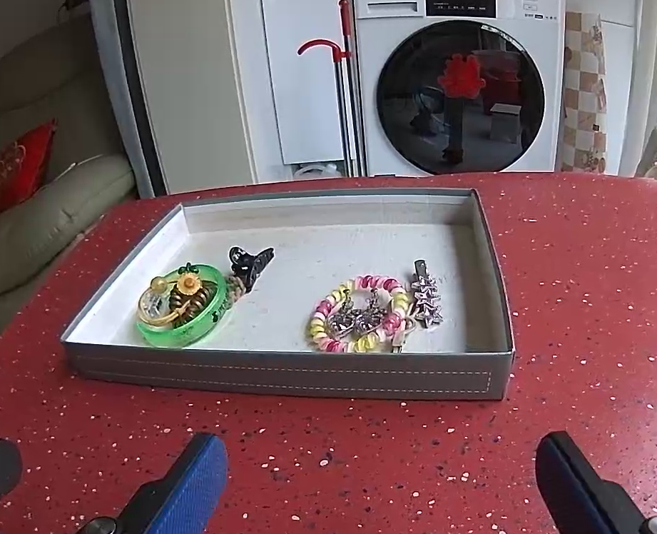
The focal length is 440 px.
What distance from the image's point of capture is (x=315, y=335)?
10.67 inches

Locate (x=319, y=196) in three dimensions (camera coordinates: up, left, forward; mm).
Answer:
(64, 8, 399)

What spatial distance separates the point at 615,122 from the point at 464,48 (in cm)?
61.5

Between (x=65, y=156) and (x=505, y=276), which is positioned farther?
(x=65, y=156)

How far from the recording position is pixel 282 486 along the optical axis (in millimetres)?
193

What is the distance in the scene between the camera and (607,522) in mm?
60

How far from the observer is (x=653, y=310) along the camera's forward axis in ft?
0.839

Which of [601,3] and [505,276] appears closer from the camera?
[505,276]

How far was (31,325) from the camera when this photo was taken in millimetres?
357

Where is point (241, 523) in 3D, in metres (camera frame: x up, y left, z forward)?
(-0.118, 0.044, 0.178)

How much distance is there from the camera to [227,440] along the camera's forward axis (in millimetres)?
221

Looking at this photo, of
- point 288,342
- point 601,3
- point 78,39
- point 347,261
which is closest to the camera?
point 288,342

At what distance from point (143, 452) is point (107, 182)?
966 millimetres

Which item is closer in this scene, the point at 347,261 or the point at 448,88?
the point at 347,261

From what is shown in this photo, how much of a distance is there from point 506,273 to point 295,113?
111.5 centimetres

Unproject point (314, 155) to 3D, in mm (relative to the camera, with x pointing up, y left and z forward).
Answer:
(352, 50, 1364)

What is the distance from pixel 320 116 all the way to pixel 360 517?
1.253m

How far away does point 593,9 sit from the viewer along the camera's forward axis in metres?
1.040

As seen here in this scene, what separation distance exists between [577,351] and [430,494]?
0.441 ft

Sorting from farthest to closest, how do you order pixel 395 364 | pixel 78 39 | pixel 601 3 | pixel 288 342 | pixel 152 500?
pixel 78 39
pixel 601 3
pixel 288 342
pixel 395 364
pixel 152 500

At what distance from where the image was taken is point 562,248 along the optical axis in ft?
1.108

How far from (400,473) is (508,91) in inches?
47.81

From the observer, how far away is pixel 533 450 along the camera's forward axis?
187 mm
